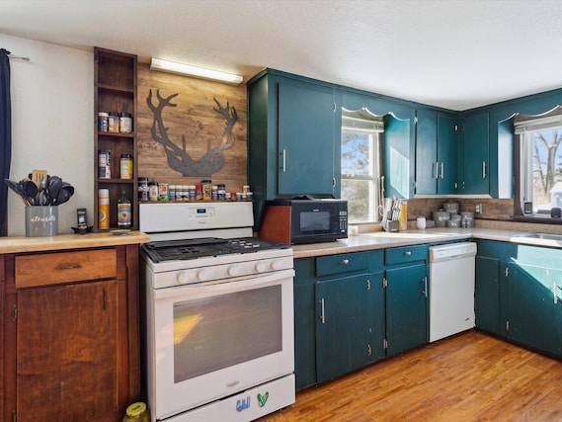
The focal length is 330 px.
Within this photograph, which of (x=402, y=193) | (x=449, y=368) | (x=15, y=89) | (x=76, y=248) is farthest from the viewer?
(x=402, y=193)

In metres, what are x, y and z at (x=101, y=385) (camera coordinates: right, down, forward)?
(-0.95, 0.93, 1.73)

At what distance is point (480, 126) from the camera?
11.4ft

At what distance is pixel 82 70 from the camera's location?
2.16m

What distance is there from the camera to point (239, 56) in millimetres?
2235

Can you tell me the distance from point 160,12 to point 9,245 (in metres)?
1.37

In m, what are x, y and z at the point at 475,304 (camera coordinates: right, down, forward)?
(1.86, 0.90, 3.09)

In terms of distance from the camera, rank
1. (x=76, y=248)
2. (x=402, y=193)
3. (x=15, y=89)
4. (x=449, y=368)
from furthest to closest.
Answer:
1. (x=402, y=193)
2. (x=449, y=368)
3. (x=15, y=89)
4. (x=76, y=248)

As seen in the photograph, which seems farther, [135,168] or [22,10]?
[135,168]

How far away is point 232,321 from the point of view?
6.12 feet

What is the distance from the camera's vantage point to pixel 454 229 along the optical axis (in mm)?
3489

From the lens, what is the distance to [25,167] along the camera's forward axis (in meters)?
2.04

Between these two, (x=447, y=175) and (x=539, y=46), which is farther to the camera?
(x=447, y=175)

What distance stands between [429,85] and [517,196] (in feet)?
5.28

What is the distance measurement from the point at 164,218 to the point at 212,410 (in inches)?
48.6

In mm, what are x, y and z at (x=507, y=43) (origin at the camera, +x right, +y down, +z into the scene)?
(1423, -1049, 2034)

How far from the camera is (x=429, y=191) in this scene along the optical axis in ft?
11.4

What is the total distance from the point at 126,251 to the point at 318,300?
4.05 ft

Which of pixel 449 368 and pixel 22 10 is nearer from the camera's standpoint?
pixel 22 10

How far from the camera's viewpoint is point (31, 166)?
205 cm

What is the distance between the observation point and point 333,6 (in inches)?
64.5

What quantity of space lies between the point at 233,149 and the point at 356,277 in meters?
1.38

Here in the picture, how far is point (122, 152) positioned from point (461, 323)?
3215 mm
